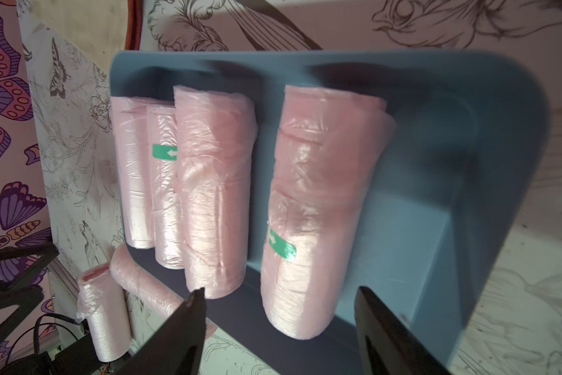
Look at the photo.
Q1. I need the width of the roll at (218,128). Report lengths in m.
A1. The width of the roll at (218,128) is 0.046 metres.

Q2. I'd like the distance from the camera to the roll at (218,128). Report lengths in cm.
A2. Measured from the camera, the roll at (218,128) is 12.9 centimetres away.

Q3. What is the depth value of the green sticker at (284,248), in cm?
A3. The camera sees the green sticker at (284,248) at a depth of 11.6 centimetres.

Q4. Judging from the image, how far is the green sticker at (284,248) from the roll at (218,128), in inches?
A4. The straight-line distance between the green sticker at (284,248) and the roll at (218,128) is 2.9 inches.

